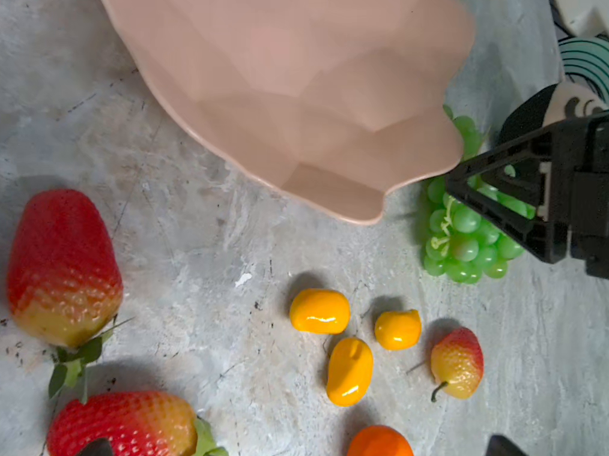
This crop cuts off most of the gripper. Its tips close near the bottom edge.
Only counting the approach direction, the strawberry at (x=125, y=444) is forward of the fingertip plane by 0.042 m.
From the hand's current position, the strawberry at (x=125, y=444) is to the left.
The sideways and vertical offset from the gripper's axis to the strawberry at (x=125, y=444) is 0.068 m left and 0.055 m down.
